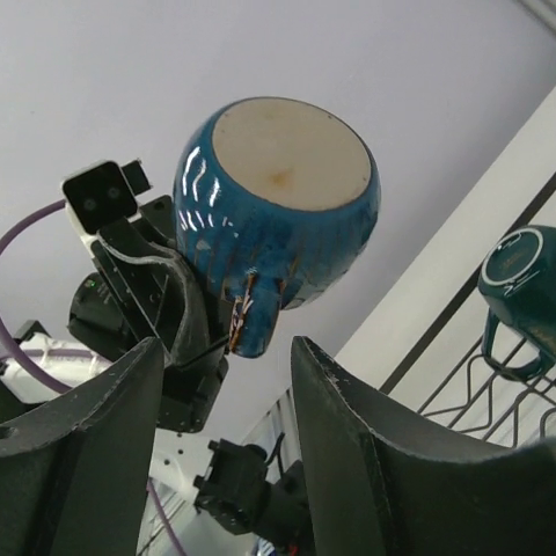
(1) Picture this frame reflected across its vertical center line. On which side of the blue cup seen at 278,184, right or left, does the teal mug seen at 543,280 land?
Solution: left
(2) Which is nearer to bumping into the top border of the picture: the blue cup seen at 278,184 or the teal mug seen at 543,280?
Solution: the blue cup
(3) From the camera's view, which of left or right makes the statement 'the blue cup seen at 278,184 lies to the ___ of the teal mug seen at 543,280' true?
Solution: left
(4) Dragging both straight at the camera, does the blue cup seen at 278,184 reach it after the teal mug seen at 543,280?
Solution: no
